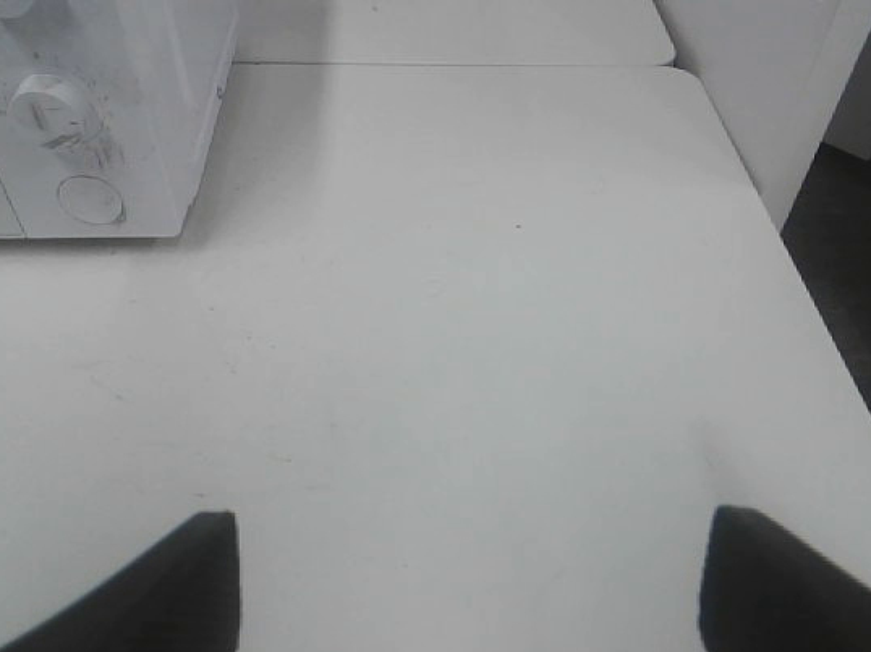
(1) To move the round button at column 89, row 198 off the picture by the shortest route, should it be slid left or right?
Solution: Left
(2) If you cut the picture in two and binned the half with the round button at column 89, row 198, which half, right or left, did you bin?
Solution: Left
